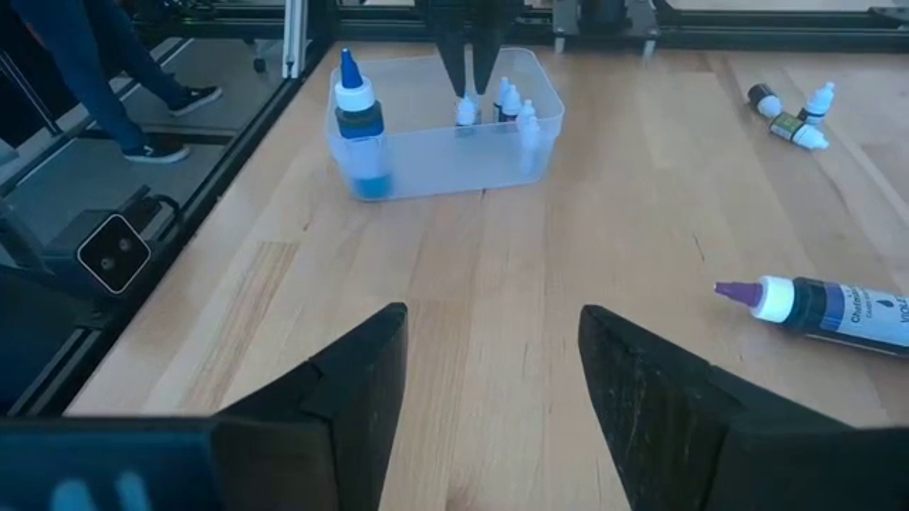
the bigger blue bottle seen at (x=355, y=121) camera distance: 13 in
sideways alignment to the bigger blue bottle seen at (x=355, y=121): left 3 in
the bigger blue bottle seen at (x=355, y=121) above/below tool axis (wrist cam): up 1 in
